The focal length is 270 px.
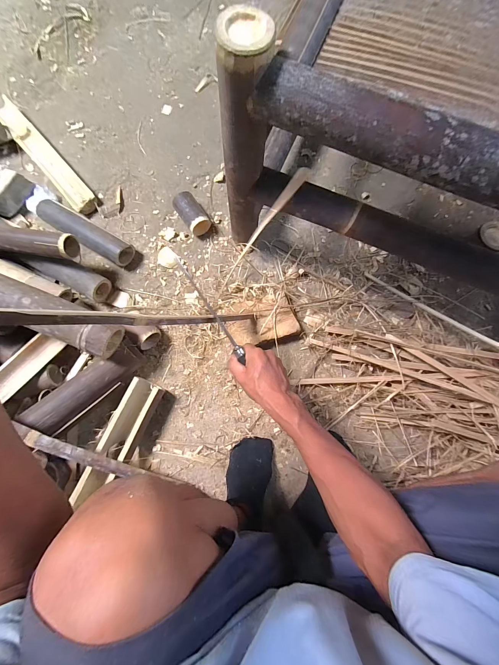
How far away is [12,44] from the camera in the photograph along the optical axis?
85.0cm

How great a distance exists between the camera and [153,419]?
2.152ft

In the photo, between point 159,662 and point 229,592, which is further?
point 229,592

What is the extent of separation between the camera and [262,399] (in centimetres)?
41.4

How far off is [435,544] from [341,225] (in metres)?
0.493

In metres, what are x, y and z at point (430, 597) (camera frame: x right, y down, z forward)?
(0.155, 0.227, 0.230)

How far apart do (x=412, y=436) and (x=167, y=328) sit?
0.659 metres

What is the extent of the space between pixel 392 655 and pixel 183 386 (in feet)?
1.823

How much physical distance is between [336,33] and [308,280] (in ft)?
1.455

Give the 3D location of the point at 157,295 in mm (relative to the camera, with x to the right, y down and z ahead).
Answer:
(-245, -99, 712)

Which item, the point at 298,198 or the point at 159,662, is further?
the point at 298,198

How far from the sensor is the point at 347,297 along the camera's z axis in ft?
2.257

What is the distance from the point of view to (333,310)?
0.693 metres

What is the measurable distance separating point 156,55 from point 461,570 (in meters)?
1.337

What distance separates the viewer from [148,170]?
781mm

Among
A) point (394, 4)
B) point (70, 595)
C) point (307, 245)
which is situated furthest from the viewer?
point (307, 245)

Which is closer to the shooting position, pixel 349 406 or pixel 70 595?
pixel 70 595

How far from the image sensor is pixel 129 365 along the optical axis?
0.635 m

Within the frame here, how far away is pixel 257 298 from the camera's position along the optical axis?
2.198 ft

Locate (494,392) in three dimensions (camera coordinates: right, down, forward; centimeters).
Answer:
(53.1, 12.9, 58.0)

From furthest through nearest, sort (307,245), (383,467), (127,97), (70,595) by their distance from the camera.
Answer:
(127,97) → (307,245) → (383,467) → (70,595)

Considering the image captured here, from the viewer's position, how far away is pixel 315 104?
31.9 centimetres

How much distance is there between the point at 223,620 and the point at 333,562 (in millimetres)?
224
